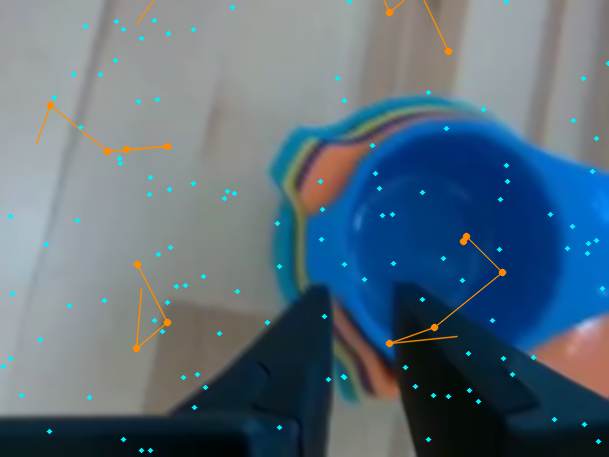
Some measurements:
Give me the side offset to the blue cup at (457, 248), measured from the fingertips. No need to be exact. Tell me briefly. From here, 0.03 metres to the right.
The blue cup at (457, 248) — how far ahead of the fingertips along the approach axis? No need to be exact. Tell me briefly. Estimated 0.05 metres.
